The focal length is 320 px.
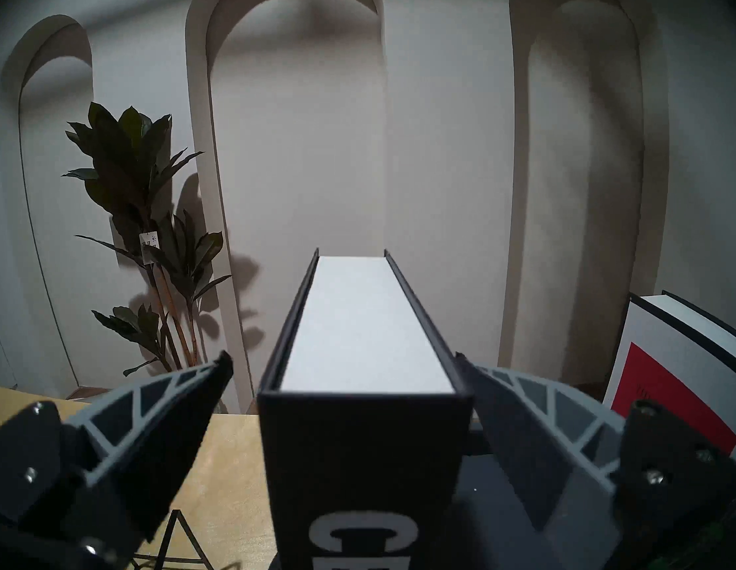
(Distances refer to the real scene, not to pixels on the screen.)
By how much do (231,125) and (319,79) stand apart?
0.451 m

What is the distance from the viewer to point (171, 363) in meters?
1.452

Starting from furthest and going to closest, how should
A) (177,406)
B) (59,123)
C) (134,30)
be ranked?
1. (59,123)
2. (134,30)
3. (177,406)

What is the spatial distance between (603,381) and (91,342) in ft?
10.232

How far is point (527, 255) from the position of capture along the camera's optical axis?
5.097ft

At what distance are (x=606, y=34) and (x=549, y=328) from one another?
1.502 m

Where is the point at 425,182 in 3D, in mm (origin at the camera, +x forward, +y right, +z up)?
(1267, 231, 407)

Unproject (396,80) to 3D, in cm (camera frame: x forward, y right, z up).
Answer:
(114.8, 11.5, 77.3)

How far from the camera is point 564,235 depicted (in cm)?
152.1

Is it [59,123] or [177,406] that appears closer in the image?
[177,406]

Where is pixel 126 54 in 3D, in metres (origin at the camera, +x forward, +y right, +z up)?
(1.072, -1.017, 0.980)

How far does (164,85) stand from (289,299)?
3.658 ft

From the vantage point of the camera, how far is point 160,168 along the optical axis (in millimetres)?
1226

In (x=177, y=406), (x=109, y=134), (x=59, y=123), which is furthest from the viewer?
(x=59, y=123)

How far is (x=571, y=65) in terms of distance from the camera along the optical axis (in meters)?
1.279

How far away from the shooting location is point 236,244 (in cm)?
154.4

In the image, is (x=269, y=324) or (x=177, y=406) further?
(x=269, y=324)

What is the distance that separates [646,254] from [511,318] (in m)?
0.751

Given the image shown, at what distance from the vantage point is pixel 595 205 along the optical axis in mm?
1474

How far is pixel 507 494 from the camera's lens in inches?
14.22

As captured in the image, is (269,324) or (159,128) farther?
(269,324)

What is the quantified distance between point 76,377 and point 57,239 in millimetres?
961

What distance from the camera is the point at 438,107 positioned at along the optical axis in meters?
1.178
